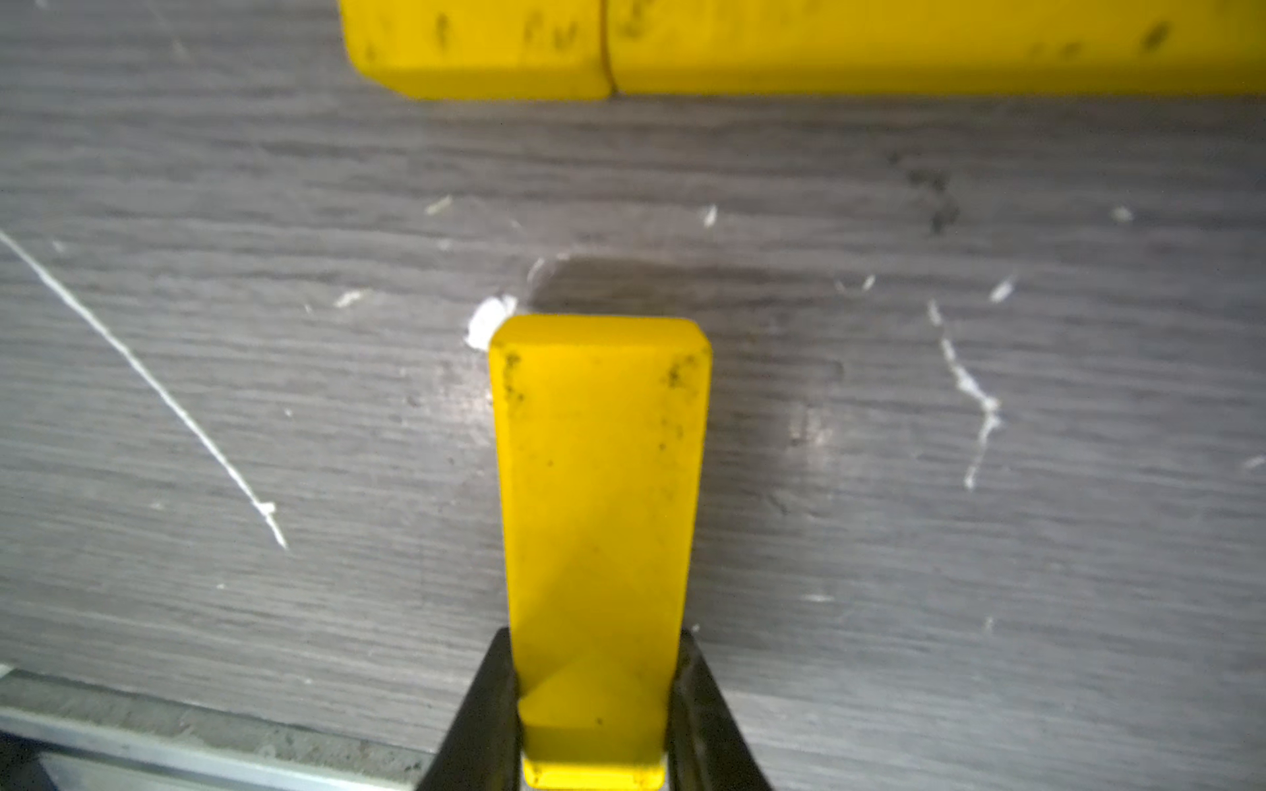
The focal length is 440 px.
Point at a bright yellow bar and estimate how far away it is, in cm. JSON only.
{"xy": [604, 671], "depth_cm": 7.7}
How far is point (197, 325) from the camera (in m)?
0.08
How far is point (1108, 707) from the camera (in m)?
0.09
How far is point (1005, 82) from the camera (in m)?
0.05
